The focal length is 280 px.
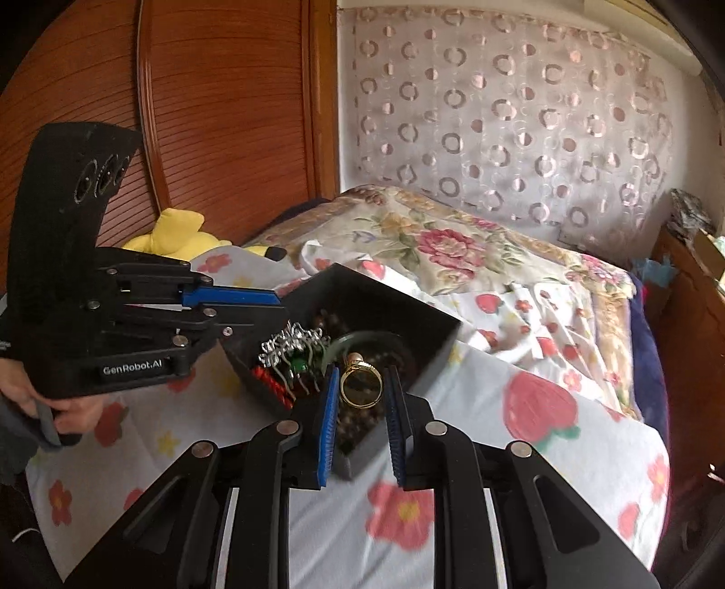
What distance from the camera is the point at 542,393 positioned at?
0.201m

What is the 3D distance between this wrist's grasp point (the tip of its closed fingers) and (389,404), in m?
0.036

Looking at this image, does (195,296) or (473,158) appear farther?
(473,158)

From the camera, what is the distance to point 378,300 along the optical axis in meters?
0.234

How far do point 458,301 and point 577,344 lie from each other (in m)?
0.351

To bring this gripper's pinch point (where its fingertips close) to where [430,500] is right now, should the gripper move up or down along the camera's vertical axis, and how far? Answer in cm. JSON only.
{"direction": "down", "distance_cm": 9.2}

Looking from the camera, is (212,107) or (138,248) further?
(212,107)

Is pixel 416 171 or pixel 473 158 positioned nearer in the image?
pixel 473 158

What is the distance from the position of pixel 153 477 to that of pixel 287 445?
0.611 ft

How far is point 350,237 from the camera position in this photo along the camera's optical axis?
0.941 metres

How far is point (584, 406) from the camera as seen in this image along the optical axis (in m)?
0.183

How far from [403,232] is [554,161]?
125.0 centimetres

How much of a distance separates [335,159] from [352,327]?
7.120ft

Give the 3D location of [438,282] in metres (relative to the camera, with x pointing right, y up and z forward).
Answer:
(0.223, 0.068, 0.781)

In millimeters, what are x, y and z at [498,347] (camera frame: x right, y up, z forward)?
(300, -92, 555)

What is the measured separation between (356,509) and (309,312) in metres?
0.169

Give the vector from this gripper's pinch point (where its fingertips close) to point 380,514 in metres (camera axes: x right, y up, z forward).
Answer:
(0.011, -0.097, 0.013)

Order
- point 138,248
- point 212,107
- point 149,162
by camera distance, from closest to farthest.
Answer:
point 138,248 < point 149,162 < point 212,107

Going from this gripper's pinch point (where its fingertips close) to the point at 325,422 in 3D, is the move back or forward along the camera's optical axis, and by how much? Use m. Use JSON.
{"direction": "back", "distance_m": 0.045}

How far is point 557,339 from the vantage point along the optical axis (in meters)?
0.575

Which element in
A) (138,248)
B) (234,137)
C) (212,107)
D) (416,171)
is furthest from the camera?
(416,171)

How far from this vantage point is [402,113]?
5.288 ft

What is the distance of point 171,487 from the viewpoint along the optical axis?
0.047 metres

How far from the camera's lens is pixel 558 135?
1.142 meters

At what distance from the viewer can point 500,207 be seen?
1653 mm

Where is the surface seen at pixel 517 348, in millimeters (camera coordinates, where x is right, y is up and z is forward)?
(331, -91, 521)

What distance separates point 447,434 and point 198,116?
0.996 metres
